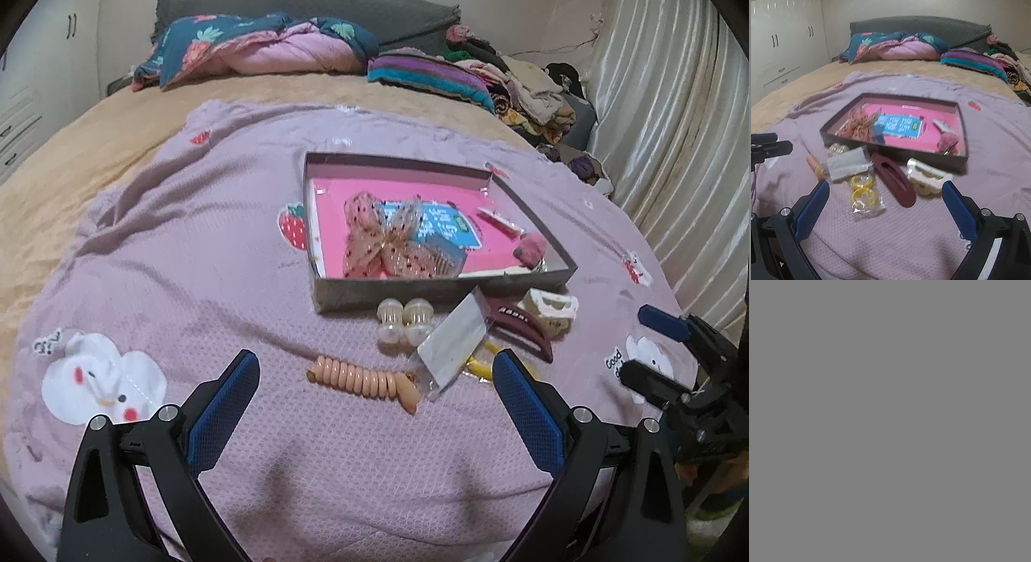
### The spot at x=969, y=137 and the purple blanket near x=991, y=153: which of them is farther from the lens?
The farther one is the spot at x=969, y=137.

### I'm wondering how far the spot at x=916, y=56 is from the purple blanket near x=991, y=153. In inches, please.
I get 47.9 inches.

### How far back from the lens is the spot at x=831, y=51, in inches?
About 91.9 inches from the camera.

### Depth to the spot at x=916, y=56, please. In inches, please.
That's 45.7 inches.

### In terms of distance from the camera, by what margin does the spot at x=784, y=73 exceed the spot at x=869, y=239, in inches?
by 57.9 inches

